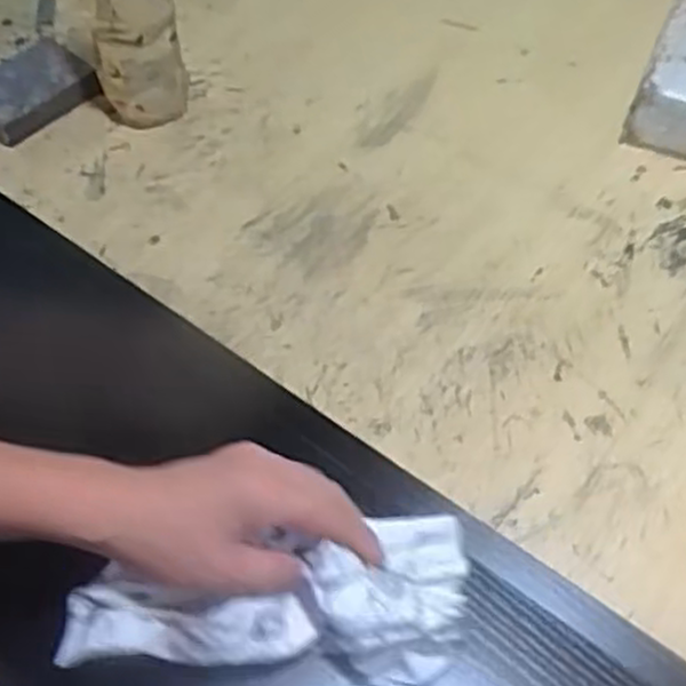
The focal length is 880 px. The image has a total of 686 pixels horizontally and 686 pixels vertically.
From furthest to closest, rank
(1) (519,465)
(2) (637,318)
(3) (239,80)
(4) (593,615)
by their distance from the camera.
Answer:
(3) (239,80) → (2) (637,318) → (1) (519,465) → (4) (593,615)

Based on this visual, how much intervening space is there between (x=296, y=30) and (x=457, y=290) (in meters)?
0.373

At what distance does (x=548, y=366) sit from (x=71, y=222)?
41.5 cm

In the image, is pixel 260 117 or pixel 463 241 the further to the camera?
pixel 260 117

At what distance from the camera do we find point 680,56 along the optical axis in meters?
0.736

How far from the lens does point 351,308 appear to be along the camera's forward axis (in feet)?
2.254

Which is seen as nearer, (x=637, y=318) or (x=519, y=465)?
(x=519, y=465)

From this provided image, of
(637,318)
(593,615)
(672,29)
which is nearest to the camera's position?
(593,615)

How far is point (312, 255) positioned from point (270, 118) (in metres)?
0.174

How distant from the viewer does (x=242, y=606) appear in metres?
0.461

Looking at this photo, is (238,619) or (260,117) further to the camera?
(260,117)

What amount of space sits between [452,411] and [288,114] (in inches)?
13.80

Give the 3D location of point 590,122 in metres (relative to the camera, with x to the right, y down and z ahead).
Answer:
(0.227, -0.200, 0.799)

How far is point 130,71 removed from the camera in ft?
2.589

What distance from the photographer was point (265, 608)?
46.9 centimetres

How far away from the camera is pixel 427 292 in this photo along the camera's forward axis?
0.693 metres

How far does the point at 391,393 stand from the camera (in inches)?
25.06

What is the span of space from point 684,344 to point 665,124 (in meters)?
0.211

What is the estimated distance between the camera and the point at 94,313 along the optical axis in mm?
685

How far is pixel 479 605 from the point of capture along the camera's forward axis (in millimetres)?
486

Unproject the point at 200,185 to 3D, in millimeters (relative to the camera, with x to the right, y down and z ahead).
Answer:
(-123, -137, 784)

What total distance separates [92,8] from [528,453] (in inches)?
20.58

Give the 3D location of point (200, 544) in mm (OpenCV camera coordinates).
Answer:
(-70, 100, 436)
